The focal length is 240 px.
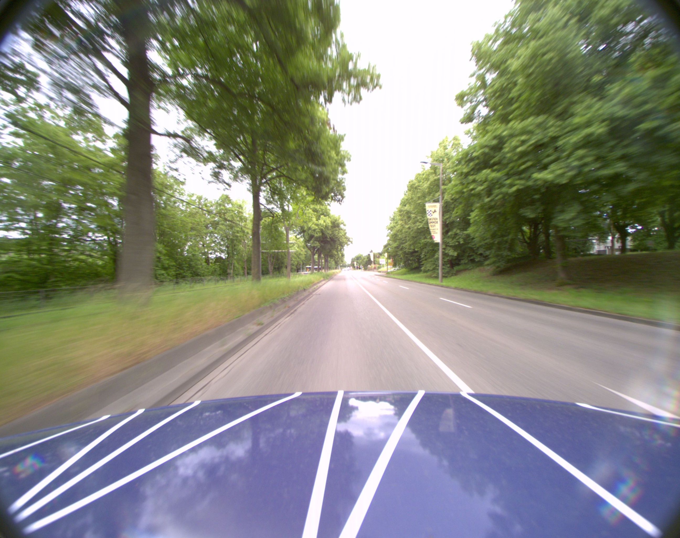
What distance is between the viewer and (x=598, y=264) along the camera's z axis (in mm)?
13935

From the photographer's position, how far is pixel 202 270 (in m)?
30.1

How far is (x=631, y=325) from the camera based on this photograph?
263 inches

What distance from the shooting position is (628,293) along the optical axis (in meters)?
9.75

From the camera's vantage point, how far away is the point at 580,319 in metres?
7.78

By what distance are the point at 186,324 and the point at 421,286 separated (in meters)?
21.1

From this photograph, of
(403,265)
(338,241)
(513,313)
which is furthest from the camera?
(403,265)

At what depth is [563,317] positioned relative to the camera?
8.19 m

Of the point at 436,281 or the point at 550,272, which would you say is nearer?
the point at 550,272

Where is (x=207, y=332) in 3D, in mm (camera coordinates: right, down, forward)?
(-2686, 1207, 4781)

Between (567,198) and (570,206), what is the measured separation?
1.34 feet

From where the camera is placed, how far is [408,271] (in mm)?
51969

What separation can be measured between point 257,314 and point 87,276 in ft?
69.1

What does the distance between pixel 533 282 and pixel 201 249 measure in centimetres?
3281

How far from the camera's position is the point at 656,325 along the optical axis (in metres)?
6.25

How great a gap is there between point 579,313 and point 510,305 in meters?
2.75

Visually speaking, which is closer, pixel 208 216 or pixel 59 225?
pixel 59 225

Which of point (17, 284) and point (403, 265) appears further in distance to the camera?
point (403, 265)

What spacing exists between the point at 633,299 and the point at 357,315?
34.6ft

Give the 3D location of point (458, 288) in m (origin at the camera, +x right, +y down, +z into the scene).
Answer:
(8.41, 1.24, 17.18)

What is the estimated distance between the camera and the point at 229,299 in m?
6.61

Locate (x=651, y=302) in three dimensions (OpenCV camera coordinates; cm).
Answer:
(1112, 110, 857)

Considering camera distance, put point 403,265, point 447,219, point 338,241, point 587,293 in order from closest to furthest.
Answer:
point 587,293 → point 447,219 → point 338,241 → point 403,265
